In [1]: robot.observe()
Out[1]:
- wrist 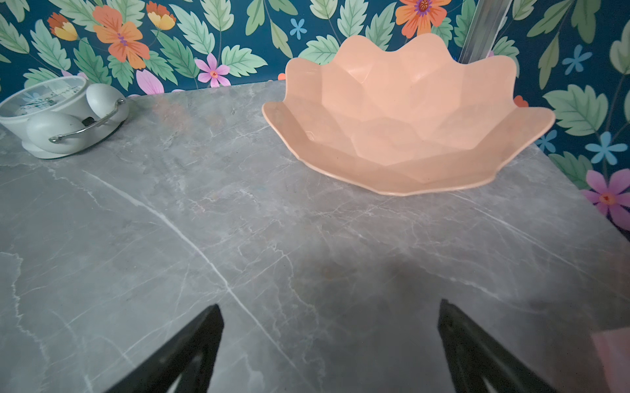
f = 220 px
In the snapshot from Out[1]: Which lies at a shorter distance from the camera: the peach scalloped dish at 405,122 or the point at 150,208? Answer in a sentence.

The peach scalloped dish at 405,122 and the point at 150,208 differ in depth, and the closer of them is the point at 150,208.

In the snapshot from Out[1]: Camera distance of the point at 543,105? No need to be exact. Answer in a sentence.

The camera sees the point at 543,105 at a depth of 299 millimeters.

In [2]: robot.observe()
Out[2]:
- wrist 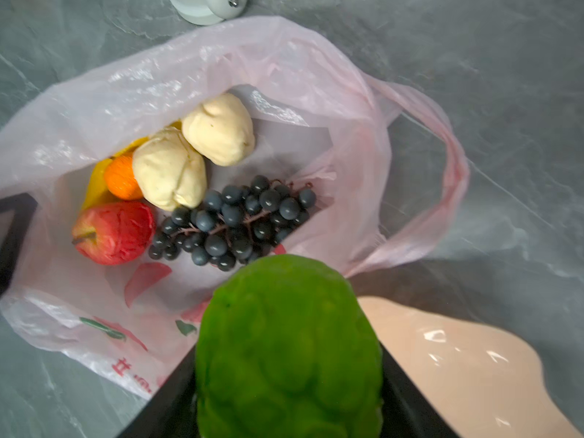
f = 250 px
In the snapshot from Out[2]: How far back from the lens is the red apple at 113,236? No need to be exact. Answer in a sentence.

The red apple at 113,236 lies at roughly 236 millimeters from the camera.

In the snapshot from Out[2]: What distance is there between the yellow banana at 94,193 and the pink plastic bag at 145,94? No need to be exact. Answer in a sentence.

Measured point to point, the yellow banana at 94,193 and the pink plastic bag at 145,94 are 163 millimeters apart.

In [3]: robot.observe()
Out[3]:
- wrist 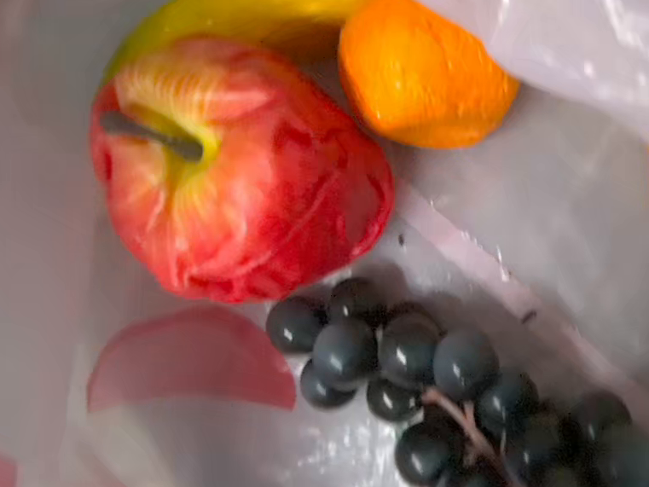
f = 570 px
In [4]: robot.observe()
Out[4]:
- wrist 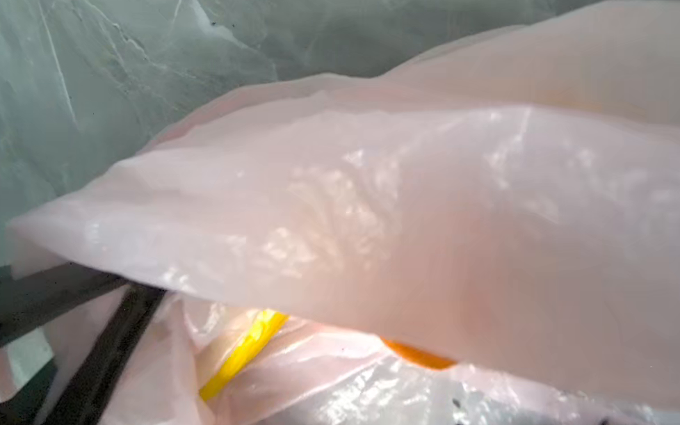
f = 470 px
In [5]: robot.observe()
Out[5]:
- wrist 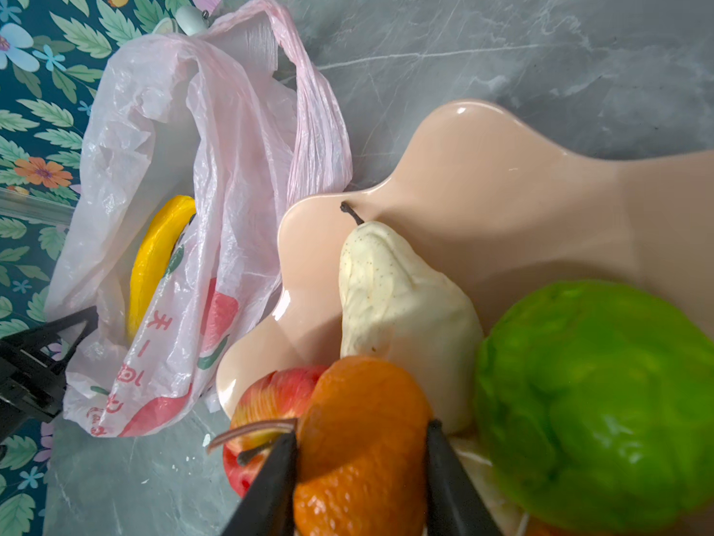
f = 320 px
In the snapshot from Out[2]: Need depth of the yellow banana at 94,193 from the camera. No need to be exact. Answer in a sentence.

The yellow banana at 94,193 has a depth from the camera of 265 millimeters.

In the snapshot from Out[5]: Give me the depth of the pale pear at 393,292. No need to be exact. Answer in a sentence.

The range from the camera to the pale pear at 393,292 is 124 millimeters.

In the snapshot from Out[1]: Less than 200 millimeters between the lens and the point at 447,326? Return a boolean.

true

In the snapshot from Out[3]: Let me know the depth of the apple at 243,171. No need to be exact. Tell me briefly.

The depth of the apple at 243,171 is 147 millimeters.

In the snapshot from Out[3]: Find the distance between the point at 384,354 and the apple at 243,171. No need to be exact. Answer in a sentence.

Going straight from the point at 384,354 to the apple at 243,171 covers 57 millimeters.

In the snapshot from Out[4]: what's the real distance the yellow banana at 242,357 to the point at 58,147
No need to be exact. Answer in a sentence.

Between the yellow banana at 242,357 and the point at 58,147, the distance is 128 millimeters.

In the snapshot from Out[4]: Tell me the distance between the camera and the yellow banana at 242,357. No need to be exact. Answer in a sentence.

The estimated depth of the yellow banana at 242,357 from the camera is 180 millimeters.

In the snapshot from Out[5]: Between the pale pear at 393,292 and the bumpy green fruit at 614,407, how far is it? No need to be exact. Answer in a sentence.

Measured point to point, the bumpy green fruit at 614,407 and the pale pear at 393,292 are 70 millimeters apart.

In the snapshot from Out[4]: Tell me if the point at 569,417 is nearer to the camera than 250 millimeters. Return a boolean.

true

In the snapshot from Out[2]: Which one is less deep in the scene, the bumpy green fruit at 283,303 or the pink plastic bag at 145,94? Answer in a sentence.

The bumpy green fruit at 283,303 and the pink plastic bag at 145,94 differ in depth, and the closer of them is the bumpy green fruit.

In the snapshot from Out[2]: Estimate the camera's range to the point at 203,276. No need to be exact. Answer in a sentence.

Along the camera's viewing axis, the point at 203,276 is 277 millimeters out.

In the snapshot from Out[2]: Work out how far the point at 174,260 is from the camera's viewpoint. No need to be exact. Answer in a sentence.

The camera sees the point at 174,260 at a depth of 286 millimeters.

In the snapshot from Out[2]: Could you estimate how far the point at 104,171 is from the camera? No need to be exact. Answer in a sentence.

The camera sees the point at 104,171 at a depth of 266 millimeters.

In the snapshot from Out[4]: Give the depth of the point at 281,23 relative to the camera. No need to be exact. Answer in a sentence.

The distance from the camera to the point at 281,23 is 193 millimeters.

